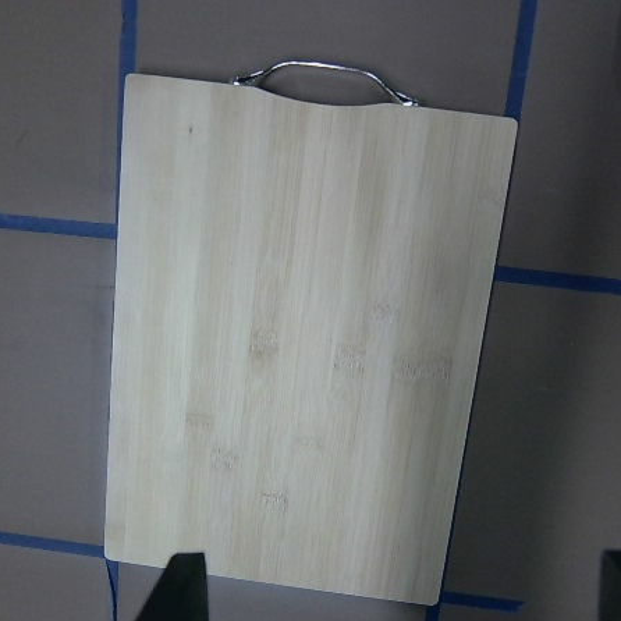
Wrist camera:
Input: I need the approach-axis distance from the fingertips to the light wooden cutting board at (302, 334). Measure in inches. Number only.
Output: 11
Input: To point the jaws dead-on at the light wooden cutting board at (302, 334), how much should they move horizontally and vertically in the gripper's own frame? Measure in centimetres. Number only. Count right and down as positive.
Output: (-4, -3)
